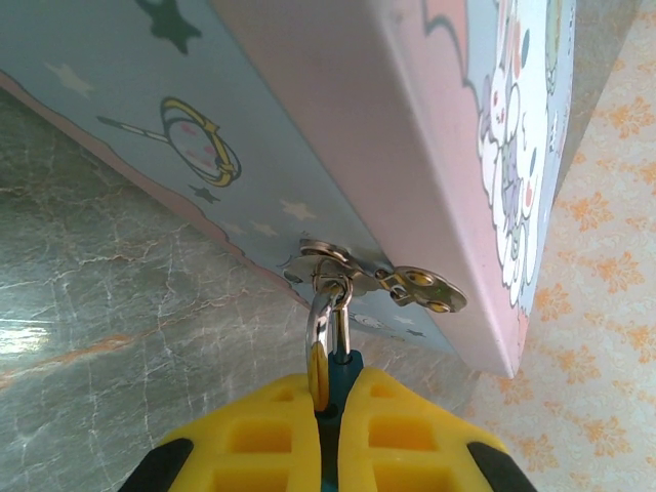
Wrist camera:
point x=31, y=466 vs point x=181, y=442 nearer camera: Point x=181, y=442.
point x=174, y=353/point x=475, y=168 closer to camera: Point x=475, y=168.
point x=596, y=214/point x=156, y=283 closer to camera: Point x=156, y=283.
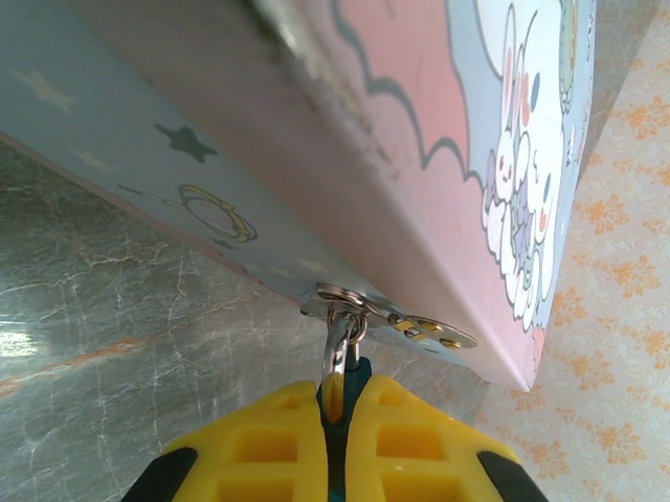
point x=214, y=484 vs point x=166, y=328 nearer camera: Point x=214, y=484.
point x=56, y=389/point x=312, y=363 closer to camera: Point x=56, y=389.
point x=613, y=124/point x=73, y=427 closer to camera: Point x=73, y=427.
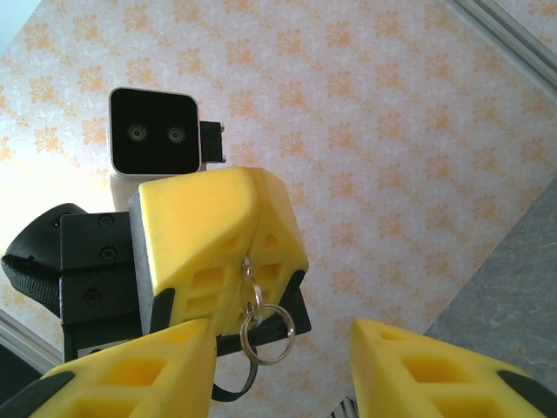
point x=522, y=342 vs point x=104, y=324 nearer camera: Point x=104, y=324.
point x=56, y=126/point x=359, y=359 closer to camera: Point x=359, y=359.
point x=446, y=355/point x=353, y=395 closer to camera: Point x=446, y=355.
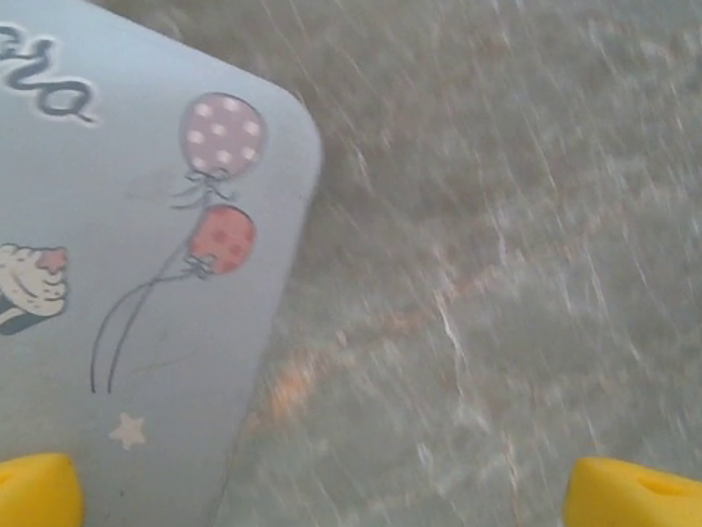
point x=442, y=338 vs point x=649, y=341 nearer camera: Point x=442, y=338.
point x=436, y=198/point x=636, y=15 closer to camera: Point x=436, y=198.
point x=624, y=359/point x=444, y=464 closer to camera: Point x=444, y=464.
